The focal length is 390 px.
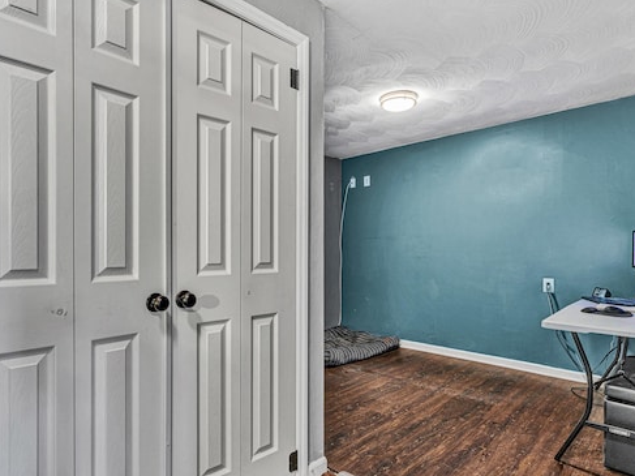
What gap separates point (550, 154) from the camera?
3486 millimetres

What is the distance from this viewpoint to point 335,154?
483cm

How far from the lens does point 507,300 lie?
370 centimetres

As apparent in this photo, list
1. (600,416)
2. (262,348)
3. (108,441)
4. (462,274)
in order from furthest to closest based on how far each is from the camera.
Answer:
(462,274) → (600,416) → (262,348) → (108,441)

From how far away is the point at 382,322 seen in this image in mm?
4572

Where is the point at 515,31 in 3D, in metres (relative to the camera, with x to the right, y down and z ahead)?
(1.07, -1.12, 2.24)

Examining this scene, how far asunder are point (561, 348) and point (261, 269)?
3009mm

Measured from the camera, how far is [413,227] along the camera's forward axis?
14.3ft

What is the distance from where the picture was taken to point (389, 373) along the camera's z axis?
345cm

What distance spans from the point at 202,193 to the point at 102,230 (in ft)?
1.22

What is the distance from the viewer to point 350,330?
474cm

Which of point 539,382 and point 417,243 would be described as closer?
point 539,382

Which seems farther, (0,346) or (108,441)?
(108,441)

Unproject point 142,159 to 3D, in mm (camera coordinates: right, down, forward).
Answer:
(-567, -252, 1254)

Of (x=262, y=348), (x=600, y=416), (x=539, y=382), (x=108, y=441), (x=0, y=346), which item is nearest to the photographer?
(x=0, y=346)

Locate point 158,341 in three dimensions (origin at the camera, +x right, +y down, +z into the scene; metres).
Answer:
(-0.53, 0.35, 1.28)

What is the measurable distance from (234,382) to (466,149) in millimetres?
3376

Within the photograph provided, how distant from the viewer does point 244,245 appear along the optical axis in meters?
1.54

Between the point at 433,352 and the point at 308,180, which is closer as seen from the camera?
the point at 308,180

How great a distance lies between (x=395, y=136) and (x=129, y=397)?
3.56 metres

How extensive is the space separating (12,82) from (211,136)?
598 millimetres

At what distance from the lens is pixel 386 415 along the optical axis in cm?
258

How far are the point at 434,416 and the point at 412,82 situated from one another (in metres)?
2.29
